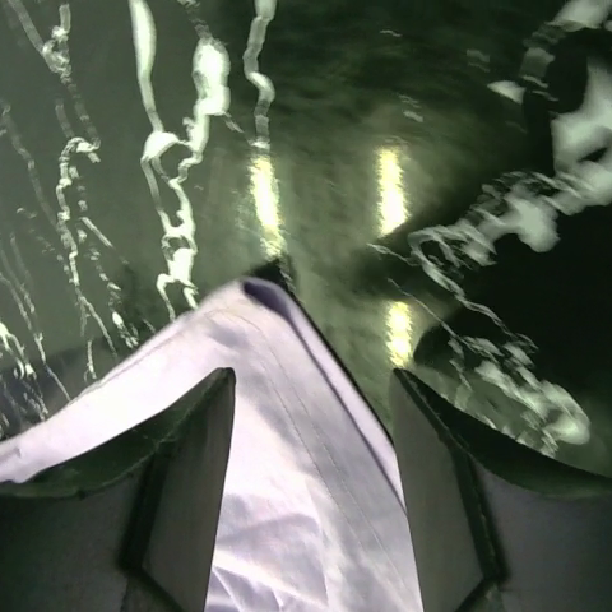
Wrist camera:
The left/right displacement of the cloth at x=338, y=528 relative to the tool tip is 10 mm right.
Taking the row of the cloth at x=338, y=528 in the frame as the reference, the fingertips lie above it.
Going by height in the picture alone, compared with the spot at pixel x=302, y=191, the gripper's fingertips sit lower.
